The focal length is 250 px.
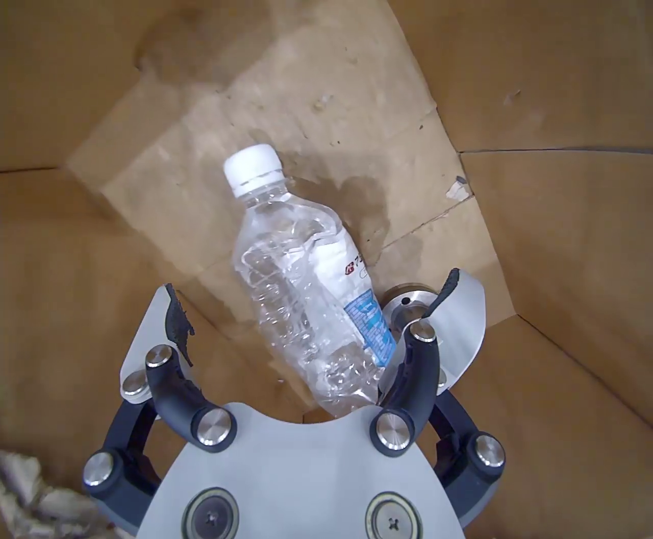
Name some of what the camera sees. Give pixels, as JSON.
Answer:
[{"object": "cardboard box", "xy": [306, 101]}, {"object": "clear water bottle", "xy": [300, 287]}]

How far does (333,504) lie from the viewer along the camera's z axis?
0.062 meters

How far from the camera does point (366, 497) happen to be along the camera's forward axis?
6.3 cm

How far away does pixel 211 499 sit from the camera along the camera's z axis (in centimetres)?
6.1
